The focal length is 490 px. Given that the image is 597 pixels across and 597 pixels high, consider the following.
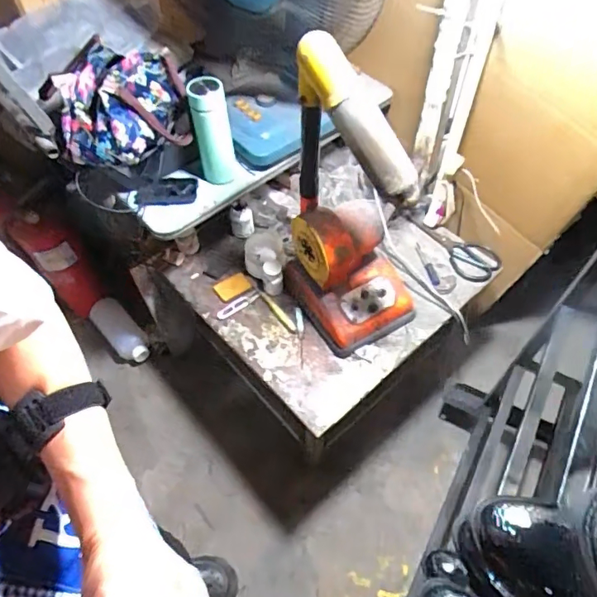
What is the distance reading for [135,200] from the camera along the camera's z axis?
0.959 m

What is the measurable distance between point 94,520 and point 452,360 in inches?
48.73

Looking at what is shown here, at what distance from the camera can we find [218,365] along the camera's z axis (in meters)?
1.364

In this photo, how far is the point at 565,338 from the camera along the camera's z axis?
2.749ft

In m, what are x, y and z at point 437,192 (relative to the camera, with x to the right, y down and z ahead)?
(0.304, -0.233, 1.073)

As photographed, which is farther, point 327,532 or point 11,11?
point 327,532

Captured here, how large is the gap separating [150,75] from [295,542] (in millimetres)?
1042

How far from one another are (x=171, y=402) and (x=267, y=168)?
697 millimetres

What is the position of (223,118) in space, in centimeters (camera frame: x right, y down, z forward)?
(-13.7, -33.0, 89.5)

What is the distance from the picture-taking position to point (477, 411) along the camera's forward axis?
1169mm

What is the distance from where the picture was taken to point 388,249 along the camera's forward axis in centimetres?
108.4

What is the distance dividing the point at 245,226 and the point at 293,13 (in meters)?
0.452

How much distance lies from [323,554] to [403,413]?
48.9 centimetres

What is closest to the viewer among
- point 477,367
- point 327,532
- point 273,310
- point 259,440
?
point 273,310

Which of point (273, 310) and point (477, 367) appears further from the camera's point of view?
point (477, 367)

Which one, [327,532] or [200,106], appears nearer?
[200,106]

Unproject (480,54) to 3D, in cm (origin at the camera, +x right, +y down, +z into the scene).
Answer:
(34.0, -45.6, 91.1)

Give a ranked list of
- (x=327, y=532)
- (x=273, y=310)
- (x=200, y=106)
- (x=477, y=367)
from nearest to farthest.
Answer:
(x=200, y=106) < (x=273, y=310) < (x=327, y=532) < (x=477, y=367)

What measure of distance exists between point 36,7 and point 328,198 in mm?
676

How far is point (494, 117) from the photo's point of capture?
41.17 inches

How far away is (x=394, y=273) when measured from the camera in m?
1.022

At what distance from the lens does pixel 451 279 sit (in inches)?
40.86

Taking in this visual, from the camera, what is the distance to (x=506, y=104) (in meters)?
1.003
